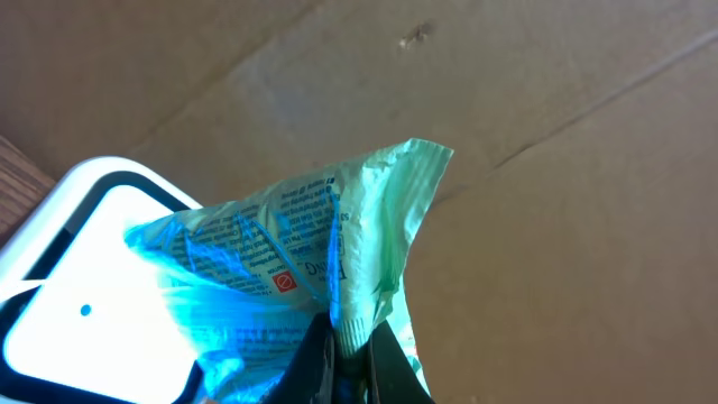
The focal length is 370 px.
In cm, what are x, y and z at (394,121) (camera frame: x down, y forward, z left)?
(-4.9, 22.6, -2.4)

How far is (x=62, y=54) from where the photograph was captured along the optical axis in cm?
20.7

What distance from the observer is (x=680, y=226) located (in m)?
0.26

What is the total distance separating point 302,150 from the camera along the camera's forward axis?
0.23m

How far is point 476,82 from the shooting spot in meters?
0.22

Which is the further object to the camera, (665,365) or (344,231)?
(665,365)

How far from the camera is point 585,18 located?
203mm

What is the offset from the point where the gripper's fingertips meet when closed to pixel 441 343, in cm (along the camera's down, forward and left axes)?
(8.3, 20.4, -7.1)

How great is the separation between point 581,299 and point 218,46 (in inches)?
12.38

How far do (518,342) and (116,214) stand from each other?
301 mm

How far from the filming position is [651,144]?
9.24 inches

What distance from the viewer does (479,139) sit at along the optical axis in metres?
0.23

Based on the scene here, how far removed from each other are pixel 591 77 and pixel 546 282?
0.15 m

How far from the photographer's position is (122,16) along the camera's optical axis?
200 mm

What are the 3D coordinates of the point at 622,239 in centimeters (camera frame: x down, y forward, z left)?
(2.9, 26.3, -19.5)

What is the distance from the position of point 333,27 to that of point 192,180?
0.13 m

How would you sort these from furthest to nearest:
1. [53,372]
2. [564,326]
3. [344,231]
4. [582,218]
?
1. [564,326]
2. [582,218]
3. [53,372]
4. [344,231]

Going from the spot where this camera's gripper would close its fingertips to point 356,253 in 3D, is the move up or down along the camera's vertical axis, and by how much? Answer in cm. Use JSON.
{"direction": "up", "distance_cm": 2.3}

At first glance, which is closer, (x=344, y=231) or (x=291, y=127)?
(x=344, y=231)

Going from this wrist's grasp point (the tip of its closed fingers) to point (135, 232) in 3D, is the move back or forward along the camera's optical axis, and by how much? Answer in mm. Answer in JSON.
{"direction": "forward", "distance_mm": 43}

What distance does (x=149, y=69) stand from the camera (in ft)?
0.69

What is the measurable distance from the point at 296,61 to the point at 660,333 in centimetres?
35.7

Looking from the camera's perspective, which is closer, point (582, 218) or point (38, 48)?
point (38, 48)

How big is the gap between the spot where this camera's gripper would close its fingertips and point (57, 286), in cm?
9.9

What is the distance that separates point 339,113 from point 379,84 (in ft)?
0.10

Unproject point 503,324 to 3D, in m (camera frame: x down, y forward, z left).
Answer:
(0.100, 0.292, -0.119)

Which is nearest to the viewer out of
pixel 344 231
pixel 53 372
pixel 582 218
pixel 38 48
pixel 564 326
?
pixel 344 231
